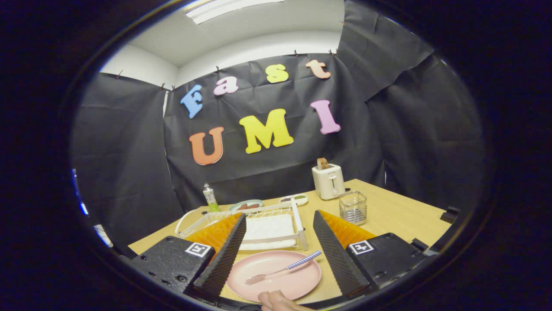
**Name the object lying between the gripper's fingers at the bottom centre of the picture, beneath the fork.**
A pink plate

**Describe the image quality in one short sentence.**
The wide fisheye view is adequately lit in the middle, with dark, black edges around it.

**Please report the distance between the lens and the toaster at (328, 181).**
Around 60.5 cm.

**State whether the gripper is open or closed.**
Open

